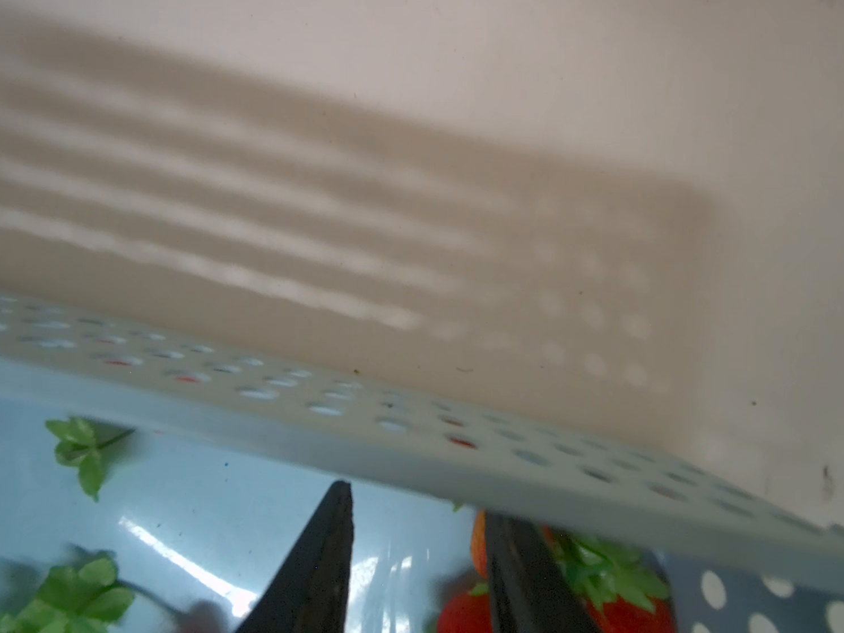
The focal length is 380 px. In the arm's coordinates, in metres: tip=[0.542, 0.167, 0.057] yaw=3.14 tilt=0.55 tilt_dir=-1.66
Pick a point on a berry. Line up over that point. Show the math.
Berry: at (466, 612)
Where the gripper would land: (402, 453)
Offset right in the image ≈ 0.020 m
Offset up in the image ≈ -0.044 m
Image right, in the arm's axes = (cos(yaw), sin(yaw)) = (cos(3.14), sin(3.14)) = (-1.000, 0.002)
Image up, in the arm's axes = (-sin(yaw), cos(yaw)) = (-0.002, -1.000)
Move = offset right × image right + offset up × image up = 0.020 × (-1.000, 0.002) + (-0.044) × (-0.002, -1.000) = (-0.020, 0.044) m
New position = tip + move = (0.542, 0.167) + (-0.020, 0.044) = (0.522, 0.211) m
Length of the move = √((-0.020)² + 0.044²) = 0.048 m
Lined up already (within 0.02 m)? 0.048 ≥ 0.02, so no
